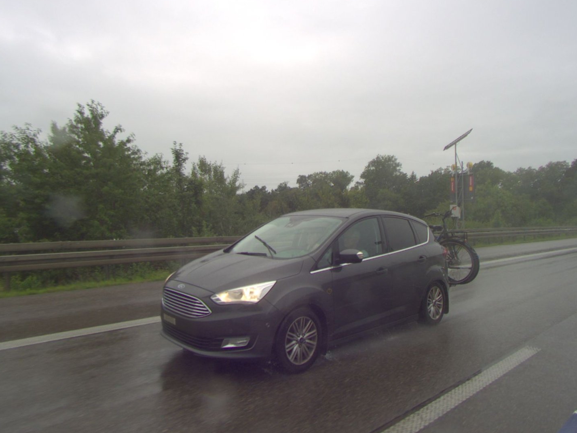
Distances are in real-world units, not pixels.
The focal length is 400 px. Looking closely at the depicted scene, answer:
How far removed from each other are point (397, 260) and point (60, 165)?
14159 mm

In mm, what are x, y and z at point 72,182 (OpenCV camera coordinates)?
(-7458, -1127, 13498)

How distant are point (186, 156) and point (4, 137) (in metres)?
8.03

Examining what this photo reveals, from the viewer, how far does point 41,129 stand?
47.4 ft

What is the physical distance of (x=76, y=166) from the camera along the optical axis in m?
14.4

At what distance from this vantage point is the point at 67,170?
12.5 m

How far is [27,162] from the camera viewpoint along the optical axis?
44.3 ft

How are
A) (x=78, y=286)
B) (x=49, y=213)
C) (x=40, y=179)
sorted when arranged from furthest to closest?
(x=49, y=213) → (x=40, y=179) → (x=78, y=286)

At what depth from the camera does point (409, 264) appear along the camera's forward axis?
5.22 m

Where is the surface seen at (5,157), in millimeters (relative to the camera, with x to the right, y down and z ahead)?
(-10014, -2010, 13657)

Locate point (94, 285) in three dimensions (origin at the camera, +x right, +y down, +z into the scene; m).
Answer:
(-4.07, 1.40, 8.23)

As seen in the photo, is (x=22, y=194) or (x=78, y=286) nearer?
(x=78, y=286)

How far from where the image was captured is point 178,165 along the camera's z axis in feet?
66.0

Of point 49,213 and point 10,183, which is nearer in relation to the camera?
point 10,183

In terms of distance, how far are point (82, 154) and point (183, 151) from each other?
20.5ft

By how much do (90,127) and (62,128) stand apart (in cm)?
124

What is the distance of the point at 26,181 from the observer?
1358 centimetres

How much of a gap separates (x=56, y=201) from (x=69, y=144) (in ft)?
12.6

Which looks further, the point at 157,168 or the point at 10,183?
the point at 157,168

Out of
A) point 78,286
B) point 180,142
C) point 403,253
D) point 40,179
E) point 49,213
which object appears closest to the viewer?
point 403,253

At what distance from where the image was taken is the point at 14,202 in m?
13.1

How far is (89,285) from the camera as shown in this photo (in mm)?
8148

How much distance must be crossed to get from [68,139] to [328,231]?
39.6ft
